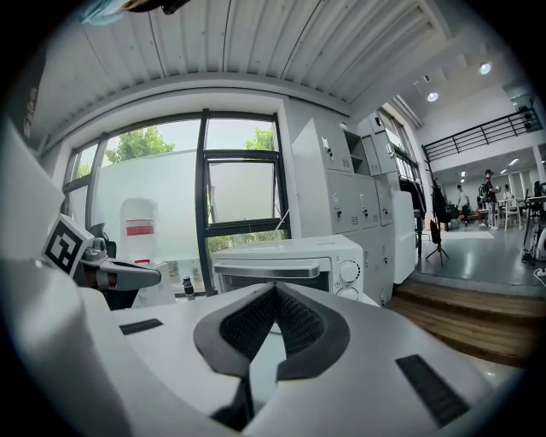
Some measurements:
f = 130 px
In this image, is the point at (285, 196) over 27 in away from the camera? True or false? True
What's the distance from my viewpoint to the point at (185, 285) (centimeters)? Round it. 101 cm
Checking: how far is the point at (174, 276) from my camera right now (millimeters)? 1156 mm
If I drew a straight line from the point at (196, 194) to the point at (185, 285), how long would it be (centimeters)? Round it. 90 cm
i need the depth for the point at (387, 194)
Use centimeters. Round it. 102 cm
